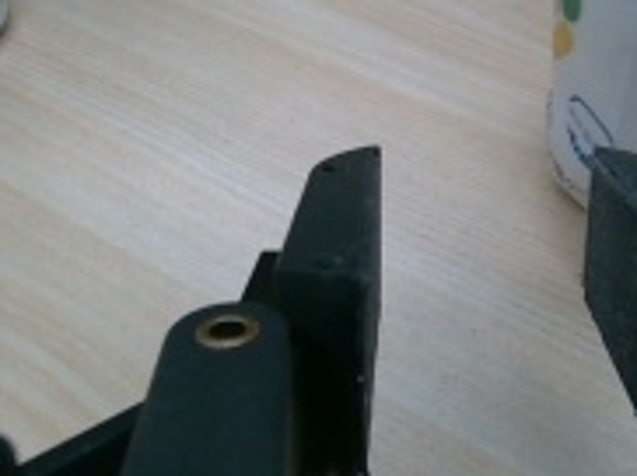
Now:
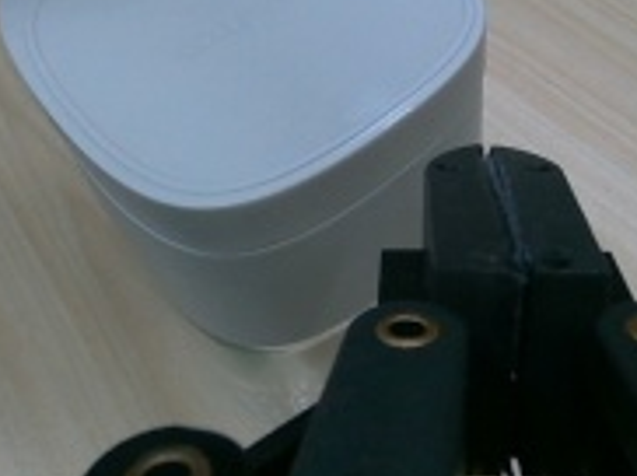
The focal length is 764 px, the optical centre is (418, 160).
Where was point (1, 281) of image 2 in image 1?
out of view
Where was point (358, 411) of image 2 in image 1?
on the gripper
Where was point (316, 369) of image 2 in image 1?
out of view
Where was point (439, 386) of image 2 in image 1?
on the gripper
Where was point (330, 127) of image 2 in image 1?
out of view
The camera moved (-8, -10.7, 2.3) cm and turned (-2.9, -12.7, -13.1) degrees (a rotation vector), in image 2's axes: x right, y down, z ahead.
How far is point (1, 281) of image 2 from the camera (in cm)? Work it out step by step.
Match in image 1: out of view, so can't triangulate
Depth by eye: about 23.6 cm
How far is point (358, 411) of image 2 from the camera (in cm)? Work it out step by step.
Match in image 1: it moves with the camera, so can't triangulate
Depth by eye: about 6.0 cm
